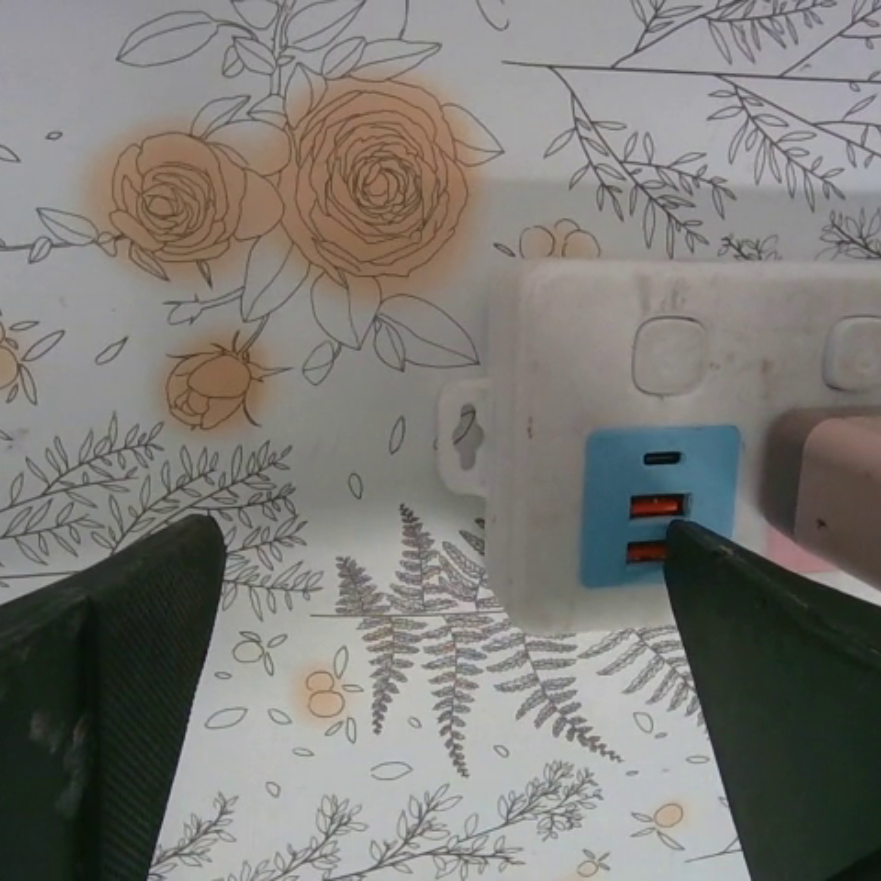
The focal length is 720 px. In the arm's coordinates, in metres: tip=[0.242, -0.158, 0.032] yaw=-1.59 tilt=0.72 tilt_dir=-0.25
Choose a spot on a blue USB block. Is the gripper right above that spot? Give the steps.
Blue USB block: pixel (648, 476)
Spot straight below the gripper: (423, 503)
Error right in the picture ≈ 0.042 m
Error up in the picture ≈ 0.012 m
Picture right, in the arm's axes = (cos(yaw), sin(yaw)) = (cos(-1.59), sin(-1.59)) = (-0.019, -1.000)
Picture up, in the arm's axes = (-sin(yaw), cos(yaw)) = (1.000, -0.019)
Move = error right * picture right + error up * picture up = 0.042 * (-0.019, -1.000) + 0.012 * (1.000, -0.019) = (0.011, -0.042) m
Target = tip + move = (0.242, -0.158) + (0.011, -0.042) = (0.253, -0.200) m
Length of the move = sqrt(0.011^2 + (-0.042)^2) = 0.043 m
Lined up (within 0.02 m)? 0.043 >= 0.02, so no
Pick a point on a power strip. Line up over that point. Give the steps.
Power strip: pixel (599, 347)
Spot straight below the gripper: (423, 503)
Error right in the picture ≈ 0.029 m
Error up in the picture ≈ 0.039 m
Picture right, in the arm's axes = (cos(yaw), sin(yaw)) = (cos(-1.59), sin(-1.59)) = (-0.019, -1.000)
Picture up, in the arm's axes = (-sin(yaw), cos(yaw)) = (1.000, -0.019)
Move = error right * picture right + error up * picture up = 0.029 * (-0.019, -1.000) + 0.039 * (1.000, -0.019) = (0.038, -0.030) m
Target = tip + move = (0.242, -0.158) + (0.038, -0.030) = (0.280, -0.188) m
Length of the move = sqrt(0.038^2 + (-0.030)^2) = 0.048 m
Lined up before moving (within 0.02 m)? 0.048 >= 0.02, so no
